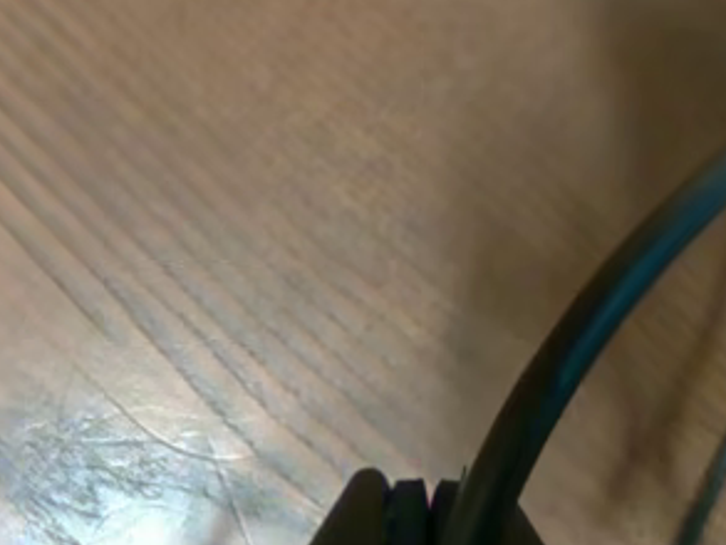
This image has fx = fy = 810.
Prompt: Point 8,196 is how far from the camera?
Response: 0.224 m

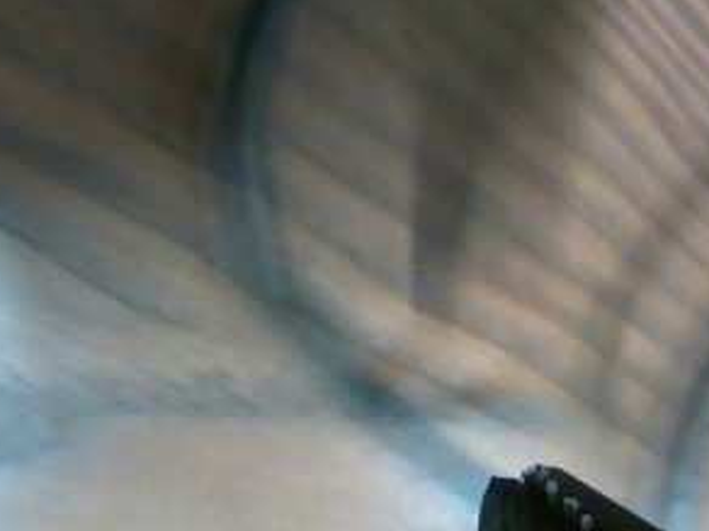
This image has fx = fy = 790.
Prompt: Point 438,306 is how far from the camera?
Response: 0.128 m

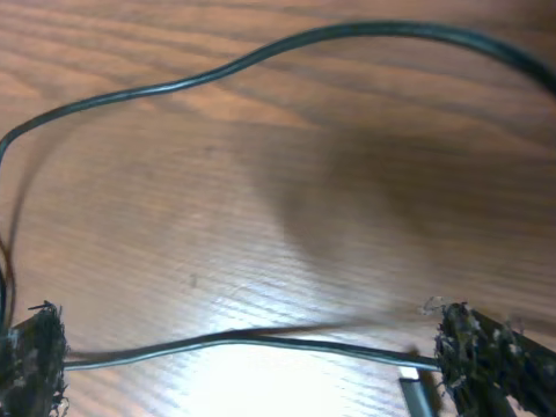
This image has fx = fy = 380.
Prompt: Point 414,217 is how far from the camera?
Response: 0.168 m

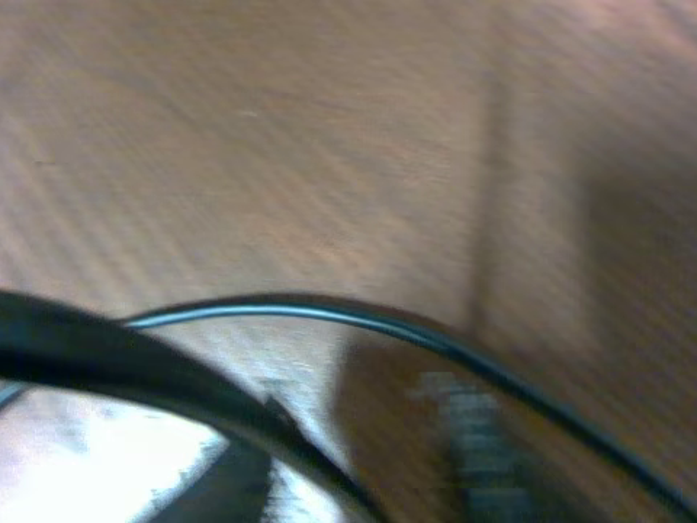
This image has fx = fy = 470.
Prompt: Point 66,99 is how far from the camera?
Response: 0.143 m

